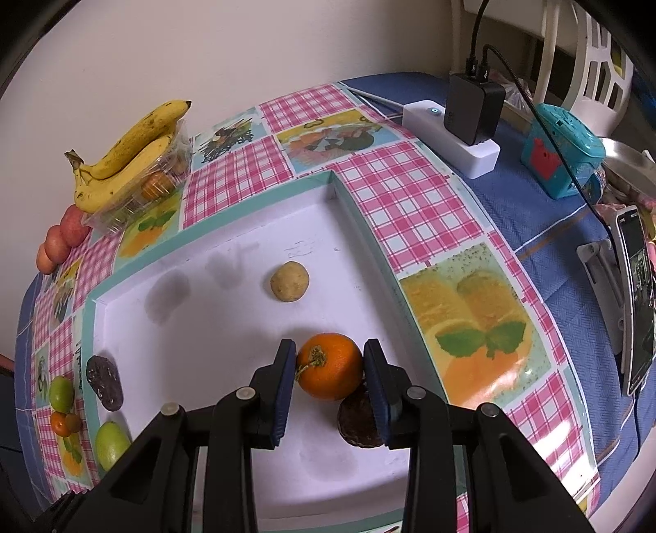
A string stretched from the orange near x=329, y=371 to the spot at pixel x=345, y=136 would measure 9 in.
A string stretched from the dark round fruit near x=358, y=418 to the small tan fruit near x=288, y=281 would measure 4 in.
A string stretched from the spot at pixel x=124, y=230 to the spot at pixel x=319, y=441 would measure 14 in.
